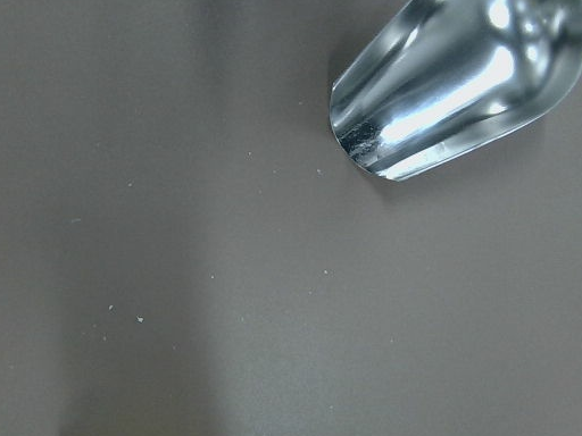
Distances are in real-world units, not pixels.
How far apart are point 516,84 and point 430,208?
89 mm

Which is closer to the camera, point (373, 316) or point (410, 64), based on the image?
point (410, 64)

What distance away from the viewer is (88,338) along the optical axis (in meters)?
0.331

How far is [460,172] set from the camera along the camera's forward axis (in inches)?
13.02

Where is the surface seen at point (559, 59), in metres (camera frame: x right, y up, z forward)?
(0.152, 0.090, 0.294)

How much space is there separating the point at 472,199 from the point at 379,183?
61 millimetres

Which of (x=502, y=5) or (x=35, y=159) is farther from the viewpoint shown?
(x=35, y=159)

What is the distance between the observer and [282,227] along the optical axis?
0.329 meters

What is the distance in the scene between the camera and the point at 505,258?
0.337m

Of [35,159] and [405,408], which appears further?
[405,408]

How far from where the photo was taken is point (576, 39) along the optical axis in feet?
0.931

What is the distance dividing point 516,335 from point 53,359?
0.969ft

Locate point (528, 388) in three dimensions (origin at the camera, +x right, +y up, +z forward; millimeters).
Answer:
(156, -113, 345)

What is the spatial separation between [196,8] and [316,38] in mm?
75

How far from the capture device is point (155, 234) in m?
0.327

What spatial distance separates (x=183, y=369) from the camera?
33.5 centimetres

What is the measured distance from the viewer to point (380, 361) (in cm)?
33.9

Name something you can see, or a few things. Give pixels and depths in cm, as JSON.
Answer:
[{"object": "metal scoop", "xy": [470, 56], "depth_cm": 30.5}]
